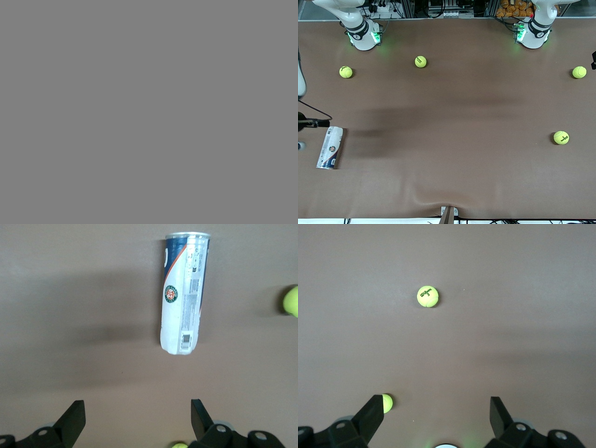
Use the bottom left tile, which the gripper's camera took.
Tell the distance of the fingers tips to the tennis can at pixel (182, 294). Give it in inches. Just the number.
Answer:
7.8
